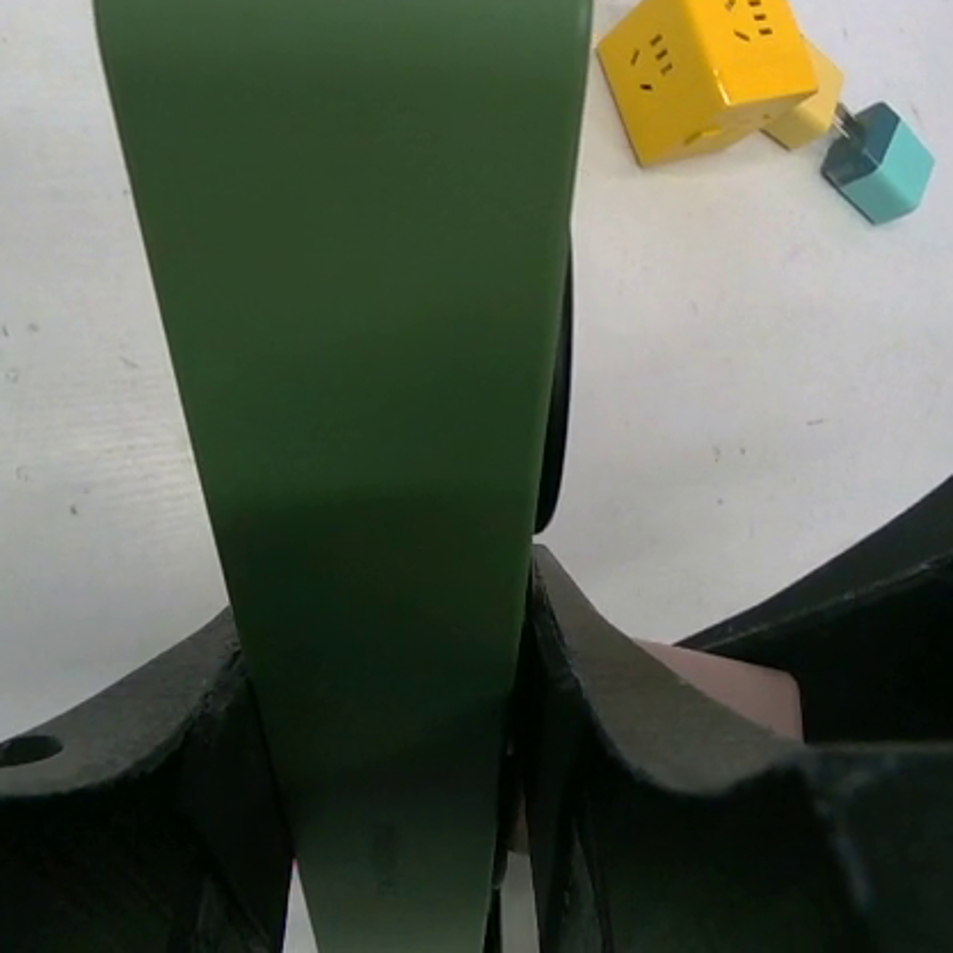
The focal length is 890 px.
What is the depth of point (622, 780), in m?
0.06
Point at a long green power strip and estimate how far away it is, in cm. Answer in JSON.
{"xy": [343, 37], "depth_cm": 5.2}
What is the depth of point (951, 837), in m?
0.03
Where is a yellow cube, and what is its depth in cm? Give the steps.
Pixel: (705, 62)
Edges: (613, 94), (794, 21)
Apparent size = √((794 - 613)² + (94 - 21)²) = 195 px
Actual size ≈ 7.8 cm
Distance from the camera = focal length · actual size / apparent size = 890 · 7.8 / 195 = 35.6 cm
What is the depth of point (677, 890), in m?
0.05
